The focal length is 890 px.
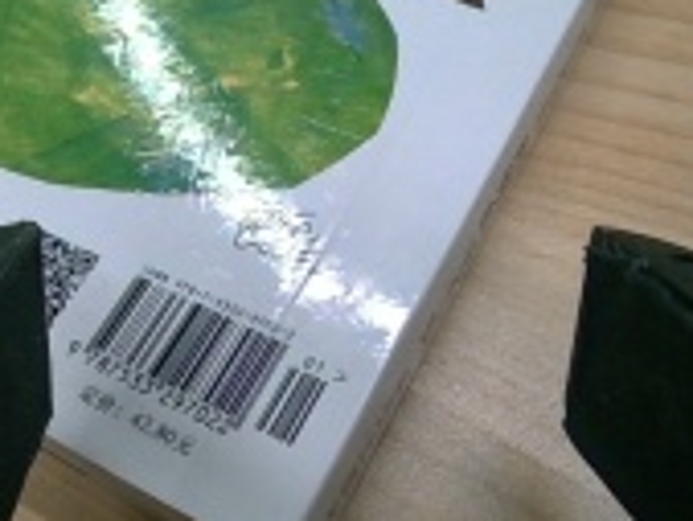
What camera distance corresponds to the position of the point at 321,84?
0.135 m

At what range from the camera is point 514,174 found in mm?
146

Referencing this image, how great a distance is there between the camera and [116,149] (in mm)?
129

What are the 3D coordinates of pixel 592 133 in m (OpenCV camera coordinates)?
(0.039, -0.021, 0.150)

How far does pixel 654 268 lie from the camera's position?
0.087 meters

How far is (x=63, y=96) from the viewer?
13.3 centimetres

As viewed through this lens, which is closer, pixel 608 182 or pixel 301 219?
pixel 301 219

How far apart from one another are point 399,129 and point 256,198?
0.078ft

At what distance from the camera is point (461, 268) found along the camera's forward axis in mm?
136

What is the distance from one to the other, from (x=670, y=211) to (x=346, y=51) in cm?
5.5

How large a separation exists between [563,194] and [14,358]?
9.2cm

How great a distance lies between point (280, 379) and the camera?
112mm

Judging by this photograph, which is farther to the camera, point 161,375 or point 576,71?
point 576,71

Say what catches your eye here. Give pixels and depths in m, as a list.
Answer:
- book (47,14): 0.140 m

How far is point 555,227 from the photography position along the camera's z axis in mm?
140

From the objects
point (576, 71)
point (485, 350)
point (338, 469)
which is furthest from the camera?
point (576, 71)

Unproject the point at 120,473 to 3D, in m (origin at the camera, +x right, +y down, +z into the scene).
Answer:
(-0.028, 0.026, 0.107)
